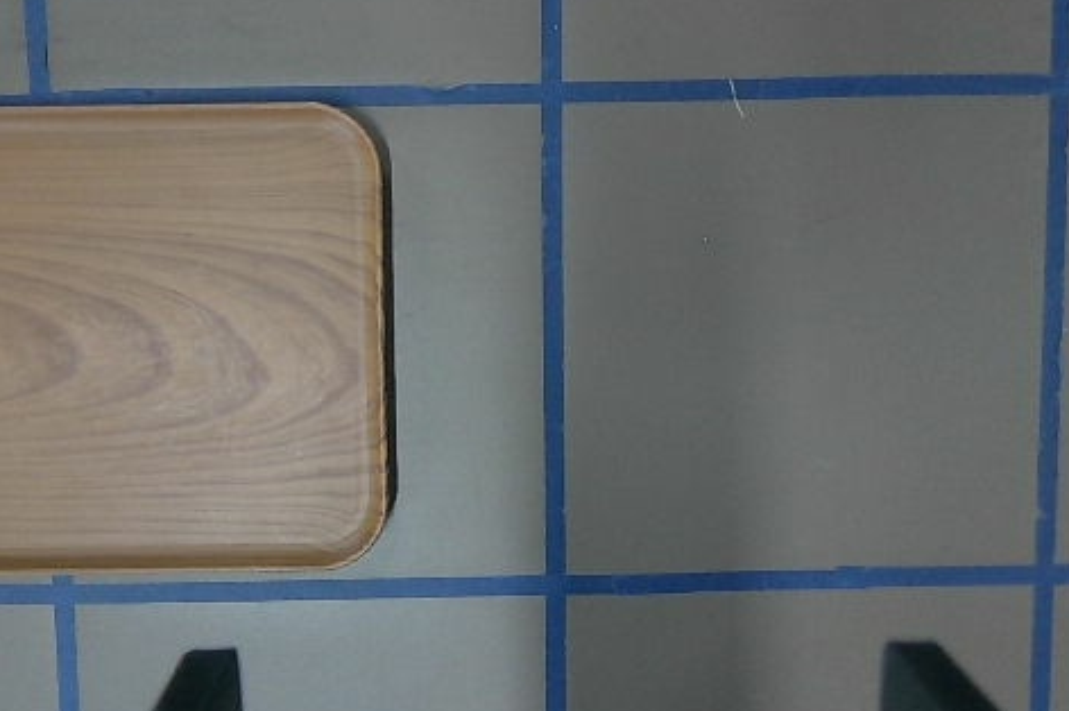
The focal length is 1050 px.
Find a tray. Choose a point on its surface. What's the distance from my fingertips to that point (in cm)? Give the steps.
Where the fingertips would meet: pixel (554, 672), depth ≈ 16.0 cm
Tray: pixel (62, 338), depth ≈ 50.7 cm
Ahead = object depth - fingertip depth = 50.7 - 16.0 = 34.7 cm
Right of the fingertips ≈ -21.1 cm
Down from the fingertips ≈ -3.7 cm
Straight-line distance = √(ahead² + right² + down²) = √(34.7² + (-21.1)² + (-3.7)²) = 40.8 cm
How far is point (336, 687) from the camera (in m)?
0.524
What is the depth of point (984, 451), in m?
0.515
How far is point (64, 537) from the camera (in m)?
0.516
